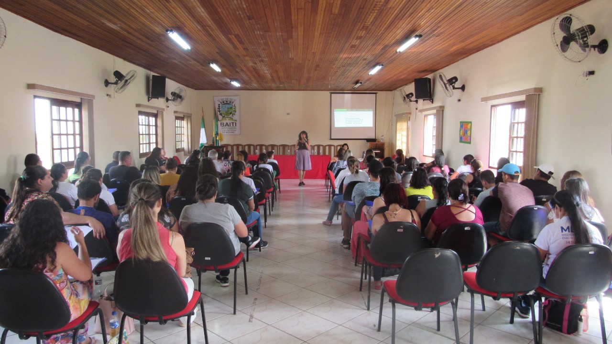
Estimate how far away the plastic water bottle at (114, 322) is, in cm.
272.3
